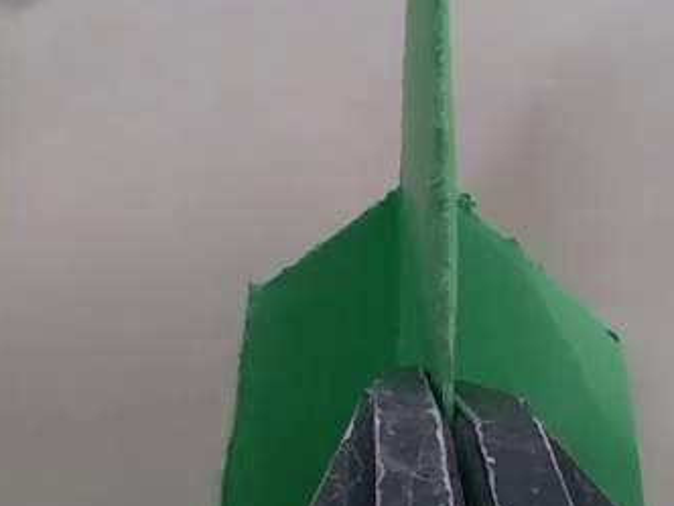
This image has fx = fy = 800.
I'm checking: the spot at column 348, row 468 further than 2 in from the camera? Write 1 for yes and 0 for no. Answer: 1
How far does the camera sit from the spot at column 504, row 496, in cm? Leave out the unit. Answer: 6.6
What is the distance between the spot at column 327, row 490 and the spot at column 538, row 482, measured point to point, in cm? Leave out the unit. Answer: 1.9
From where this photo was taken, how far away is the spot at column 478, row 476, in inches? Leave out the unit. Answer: 2.7
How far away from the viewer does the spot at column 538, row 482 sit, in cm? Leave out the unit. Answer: 6.7
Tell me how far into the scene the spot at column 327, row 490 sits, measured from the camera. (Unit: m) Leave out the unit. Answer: 0.070
